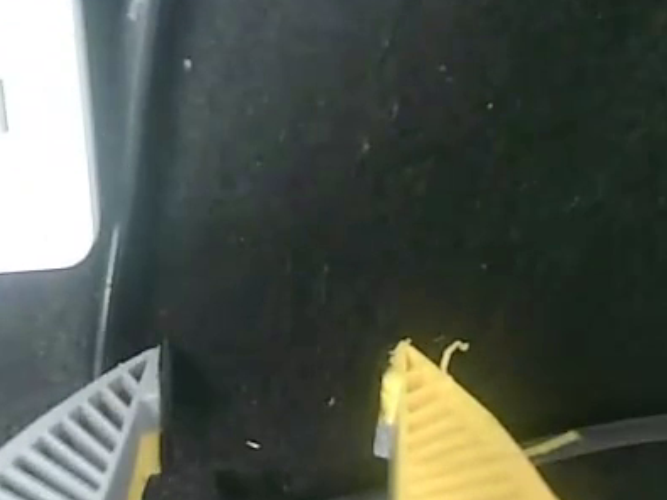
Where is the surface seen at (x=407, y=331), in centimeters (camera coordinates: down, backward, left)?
(1.4, -12.9, -1.2)

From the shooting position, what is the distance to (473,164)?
125mm

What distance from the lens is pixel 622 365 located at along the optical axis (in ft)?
0.446

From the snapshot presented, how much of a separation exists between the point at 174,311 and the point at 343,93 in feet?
0.143

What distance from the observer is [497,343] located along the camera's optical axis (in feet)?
0.432

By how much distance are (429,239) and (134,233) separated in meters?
0.047

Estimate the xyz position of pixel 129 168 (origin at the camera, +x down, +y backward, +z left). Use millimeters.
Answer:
(-13, -116, 31)

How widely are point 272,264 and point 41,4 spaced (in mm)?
52

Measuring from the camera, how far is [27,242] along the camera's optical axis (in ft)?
0.313

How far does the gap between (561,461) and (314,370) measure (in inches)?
1.82

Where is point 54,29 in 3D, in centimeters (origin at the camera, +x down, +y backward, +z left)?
(-2.7, -9.2, 3.4)

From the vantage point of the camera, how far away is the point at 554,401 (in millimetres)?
136

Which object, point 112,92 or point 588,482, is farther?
point 588,482

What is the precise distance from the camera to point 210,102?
116 millimetres

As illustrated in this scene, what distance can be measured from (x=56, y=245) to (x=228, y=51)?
0.132 ft

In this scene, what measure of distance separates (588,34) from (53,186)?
3.27 inches

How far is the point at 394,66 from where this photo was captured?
0.120 metres

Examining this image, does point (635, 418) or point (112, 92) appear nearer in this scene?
point (112, 92)

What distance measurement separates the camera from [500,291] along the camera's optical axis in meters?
0.130

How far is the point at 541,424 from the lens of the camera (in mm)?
136
